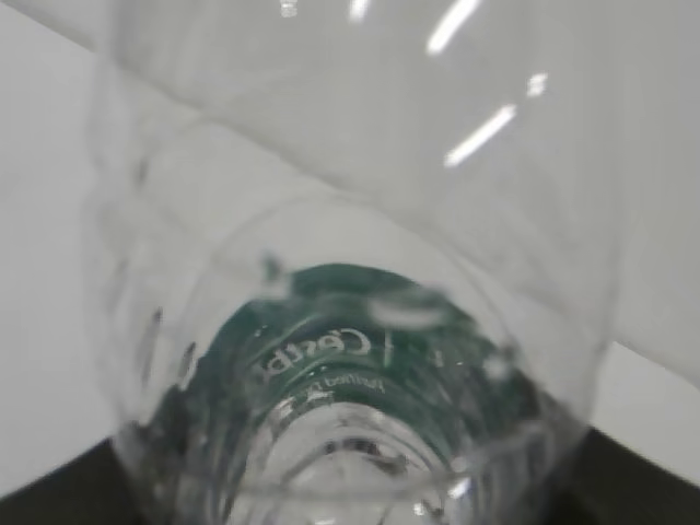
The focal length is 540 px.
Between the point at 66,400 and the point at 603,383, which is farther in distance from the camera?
the point at 603,383

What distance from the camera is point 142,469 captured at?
7.0cm

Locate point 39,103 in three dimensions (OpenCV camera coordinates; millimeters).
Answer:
(-296, -132, 513)

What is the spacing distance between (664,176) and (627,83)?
0.087m

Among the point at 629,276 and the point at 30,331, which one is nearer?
the point at 30,331

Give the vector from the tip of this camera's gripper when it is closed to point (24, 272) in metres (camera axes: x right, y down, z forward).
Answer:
(-0.222, -0.005, 0.247)

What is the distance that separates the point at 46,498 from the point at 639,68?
46.7cm

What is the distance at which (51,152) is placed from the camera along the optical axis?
0.467 m

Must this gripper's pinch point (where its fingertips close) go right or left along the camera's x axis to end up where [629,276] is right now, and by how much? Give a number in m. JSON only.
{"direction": "right", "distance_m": 0.262}

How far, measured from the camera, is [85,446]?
299 millimetres

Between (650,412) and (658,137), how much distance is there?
0.804 ft

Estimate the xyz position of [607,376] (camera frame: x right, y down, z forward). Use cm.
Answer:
(23.8, 12.5, 50.6)

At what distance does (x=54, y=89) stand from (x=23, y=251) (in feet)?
0.758

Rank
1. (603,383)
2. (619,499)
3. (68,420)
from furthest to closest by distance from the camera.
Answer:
(603,383) → (68,420) → (619,499)

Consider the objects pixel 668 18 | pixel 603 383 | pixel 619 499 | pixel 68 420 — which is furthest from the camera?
pixel 603 383

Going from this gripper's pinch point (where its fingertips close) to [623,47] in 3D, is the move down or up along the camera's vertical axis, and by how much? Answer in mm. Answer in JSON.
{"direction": "up", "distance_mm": 175}

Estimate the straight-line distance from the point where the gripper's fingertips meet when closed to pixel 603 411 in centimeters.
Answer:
42.7

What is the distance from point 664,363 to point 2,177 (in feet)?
2.046

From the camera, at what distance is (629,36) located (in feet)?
1.340

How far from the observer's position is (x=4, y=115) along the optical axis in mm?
482

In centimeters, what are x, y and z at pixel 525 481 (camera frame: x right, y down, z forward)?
(2.6, 3.5, 8.0)

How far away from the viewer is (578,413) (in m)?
0.450

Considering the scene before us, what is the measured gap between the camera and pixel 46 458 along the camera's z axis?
0.942 feet

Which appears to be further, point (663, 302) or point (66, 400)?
point (663, 302)

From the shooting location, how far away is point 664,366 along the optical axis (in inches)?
21.43

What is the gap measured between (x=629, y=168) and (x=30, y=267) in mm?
471

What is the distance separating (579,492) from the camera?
0.211ft
